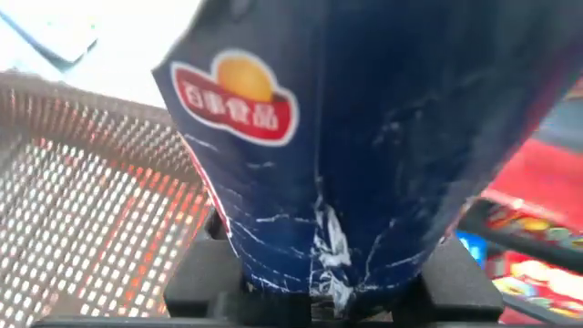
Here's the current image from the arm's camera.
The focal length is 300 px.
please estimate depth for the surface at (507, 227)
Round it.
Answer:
19 inches.
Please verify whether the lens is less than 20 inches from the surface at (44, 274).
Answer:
Yes.
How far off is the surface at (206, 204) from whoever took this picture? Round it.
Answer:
11 inches.
